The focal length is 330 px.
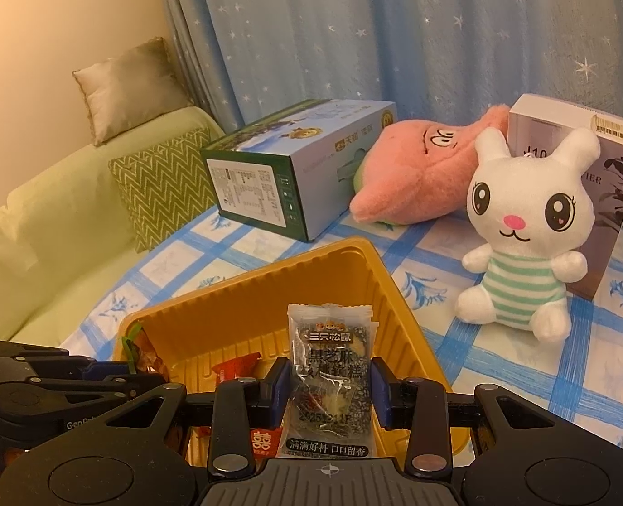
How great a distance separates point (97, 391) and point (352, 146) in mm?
432

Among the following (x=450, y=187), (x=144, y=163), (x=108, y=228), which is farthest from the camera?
(x=108, y=228)

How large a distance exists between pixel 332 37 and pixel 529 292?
0.67m

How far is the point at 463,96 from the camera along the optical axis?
52.6 cm

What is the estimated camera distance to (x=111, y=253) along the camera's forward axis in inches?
48.00

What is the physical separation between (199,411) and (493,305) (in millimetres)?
272

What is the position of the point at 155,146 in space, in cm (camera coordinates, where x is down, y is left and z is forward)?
(-41.2, 59.0, 114.3)

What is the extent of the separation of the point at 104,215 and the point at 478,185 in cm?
128.8

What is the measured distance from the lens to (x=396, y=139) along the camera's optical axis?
1.317ft

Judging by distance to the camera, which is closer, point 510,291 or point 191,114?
point 510,291

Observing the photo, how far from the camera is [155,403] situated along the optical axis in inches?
3.12

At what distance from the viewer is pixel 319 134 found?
431 mm

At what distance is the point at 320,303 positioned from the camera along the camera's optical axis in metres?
0.34

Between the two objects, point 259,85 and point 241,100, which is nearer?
point 259,85

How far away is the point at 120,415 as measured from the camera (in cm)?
6.9

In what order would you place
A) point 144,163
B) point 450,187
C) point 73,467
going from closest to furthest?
1. point 73,467
2. point 450,187
3. point 144,163

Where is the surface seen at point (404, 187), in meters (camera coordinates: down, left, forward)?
(-0.075, -0.105, 0.371)

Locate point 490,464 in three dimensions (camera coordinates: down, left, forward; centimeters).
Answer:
(4.0, -3.4, 4.8)

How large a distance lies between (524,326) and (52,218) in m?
1.41

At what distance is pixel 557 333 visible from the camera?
0.21m

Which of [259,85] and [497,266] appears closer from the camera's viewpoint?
[497,266]

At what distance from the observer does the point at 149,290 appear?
456 millimetres

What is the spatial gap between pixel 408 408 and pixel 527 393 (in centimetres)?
22.2
